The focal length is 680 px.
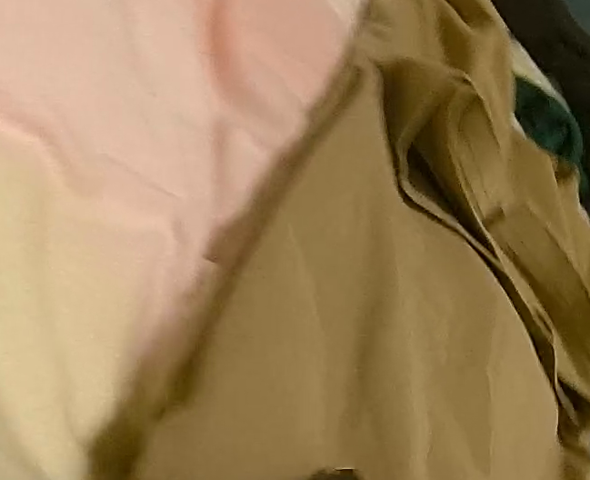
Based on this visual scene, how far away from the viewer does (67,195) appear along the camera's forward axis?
157 millimetres

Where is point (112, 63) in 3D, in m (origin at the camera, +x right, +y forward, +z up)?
(-0.052, 0.189, 0.052)

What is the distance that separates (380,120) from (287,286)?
0.317ft

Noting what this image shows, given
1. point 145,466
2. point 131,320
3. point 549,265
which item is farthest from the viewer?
point 549,265

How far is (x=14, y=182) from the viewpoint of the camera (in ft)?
0.477

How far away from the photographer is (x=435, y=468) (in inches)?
7.30

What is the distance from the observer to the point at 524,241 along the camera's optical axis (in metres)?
0.296

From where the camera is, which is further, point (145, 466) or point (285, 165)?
point (285, 165)

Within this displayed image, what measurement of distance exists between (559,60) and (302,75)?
1011 mm

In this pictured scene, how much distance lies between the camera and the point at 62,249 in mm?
149

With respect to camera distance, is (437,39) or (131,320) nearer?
(131,320)

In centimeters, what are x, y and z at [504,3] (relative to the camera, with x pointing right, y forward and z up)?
(36.5, 111.0, 42.1)

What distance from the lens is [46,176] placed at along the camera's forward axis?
0.504 feet

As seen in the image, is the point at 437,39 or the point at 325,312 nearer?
the point at 325,312

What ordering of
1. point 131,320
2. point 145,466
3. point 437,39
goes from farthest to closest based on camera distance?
point 437,39, point 131,320, point 145,466

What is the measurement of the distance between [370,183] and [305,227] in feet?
0.130

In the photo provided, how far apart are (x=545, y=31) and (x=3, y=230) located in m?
1.145

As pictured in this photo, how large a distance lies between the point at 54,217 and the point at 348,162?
104mm

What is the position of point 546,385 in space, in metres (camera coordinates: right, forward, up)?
(0.106, 0.268, -0.058)

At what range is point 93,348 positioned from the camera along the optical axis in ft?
0.474

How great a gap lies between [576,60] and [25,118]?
3.836 feet

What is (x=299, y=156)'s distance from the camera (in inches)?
8.75

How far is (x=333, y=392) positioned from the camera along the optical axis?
170 mm
